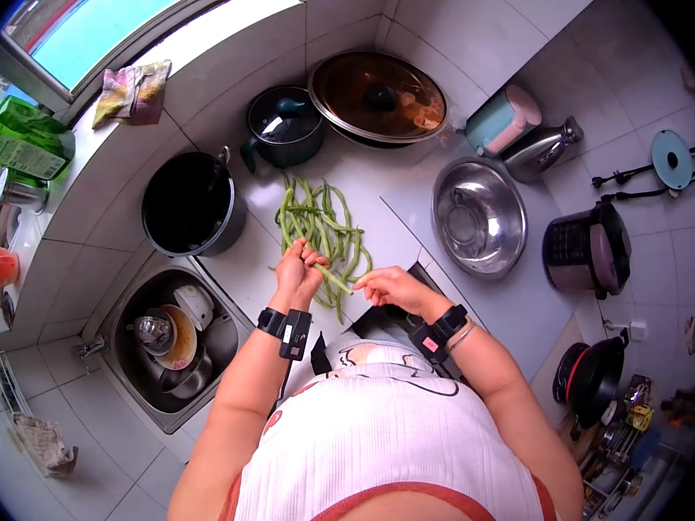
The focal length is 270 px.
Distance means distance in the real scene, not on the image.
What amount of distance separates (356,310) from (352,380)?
1.192 ft

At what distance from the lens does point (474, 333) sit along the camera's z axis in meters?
0.365

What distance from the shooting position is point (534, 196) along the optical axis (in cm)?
69.6

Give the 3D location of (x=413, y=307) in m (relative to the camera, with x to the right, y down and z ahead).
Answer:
(0.107, 0.075, 0.422)

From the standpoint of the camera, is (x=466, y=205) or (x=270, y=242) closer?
(x=270, y=242)

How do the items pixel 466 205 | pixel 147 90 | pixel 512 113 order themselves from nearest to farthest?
pixel 147 90, pixel 512 113, pixel 466 205

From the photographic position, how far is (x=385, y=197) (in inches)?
26.15

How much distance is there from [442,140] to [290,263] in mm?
480

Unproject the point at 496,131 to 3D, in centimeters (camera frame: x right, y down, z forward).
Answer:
(41.0, -35.1, 58.4)

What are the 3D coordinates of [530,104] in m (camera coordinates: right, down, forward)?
(0.495, -0.420, 0.495)

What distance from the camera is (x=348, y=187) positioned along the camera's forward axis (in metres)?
0.642

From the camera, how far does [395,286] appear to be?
41.8 centimetres

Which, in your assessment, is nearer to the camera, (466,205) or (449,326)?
(449,326)

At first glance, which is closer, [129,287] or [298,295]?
[298,295]

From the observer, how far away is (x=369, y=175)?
2.135 feet

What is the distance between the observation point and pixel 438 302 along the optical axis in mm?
398

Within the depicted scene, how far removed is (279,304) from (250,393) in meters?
0.139

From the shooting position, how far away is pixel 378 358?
427 millimetres

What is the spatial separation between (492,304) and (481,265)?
115 millimetres

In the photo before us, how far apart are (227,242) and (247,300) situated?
0.146 metres

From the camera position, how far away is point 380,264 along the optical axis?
0.659m

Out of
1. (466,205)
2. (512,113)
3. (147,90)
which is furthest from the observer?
(466,205)

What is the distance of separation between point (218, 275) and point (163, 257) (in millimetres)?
166
